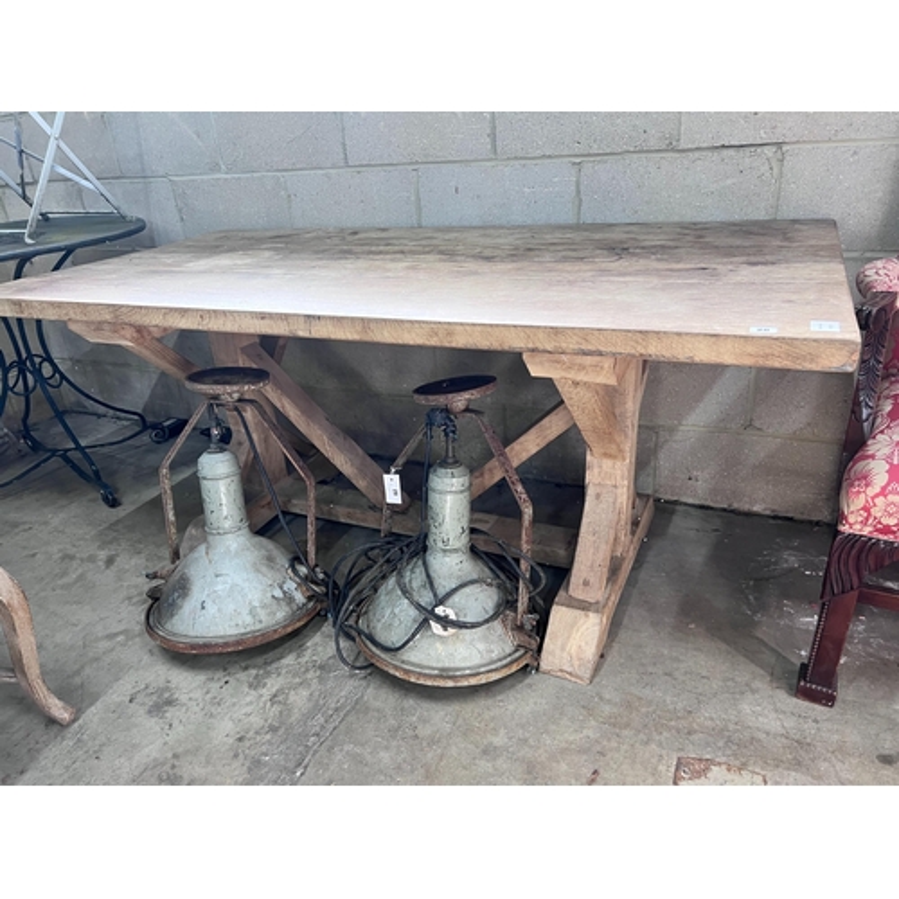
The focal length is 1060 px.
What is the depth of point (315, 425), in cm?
272.1
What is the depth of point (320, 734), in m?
2.19
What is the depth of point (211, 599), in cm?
242.3
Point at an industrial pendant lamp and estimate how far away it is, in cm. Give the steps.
Pixel: (445, 570)
Opposite edges: (437, 685), (462, 380)
Size in the image = √((462 - 437)² + (685 - 380)²) = 306 px
Physical size ≈ 66.4 cm
Distance from the camera = focal length × physical size / size in the image = 1060 × 66.4 / 306 = 230.0 cm
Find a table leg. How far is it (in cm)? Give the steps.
Pixel: (605, 506)
Opposite edges: (587, 682), (608, 358)
Size in the image = √((608 - 587)² + (682 - 358)²) = 325 px
Physical size ≈ 70.1 cm
Distance from the camera = focal length × physical size / size in the image = 1060 × 70.1 / 325 = 228.6 cm
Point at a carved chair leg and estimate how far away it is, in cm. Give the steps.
Pixel: (826, 649)
Opposite edges: (811, 702), (844, 594)
Size in the image = √((844 - 811)² + (702 - 594)²) = 113 px
Physical size ≈ 22.9 cm
Distance from the camera = focal length × physical size / size in the image = 1060 × 22.9 / 113 = 214.8 cm
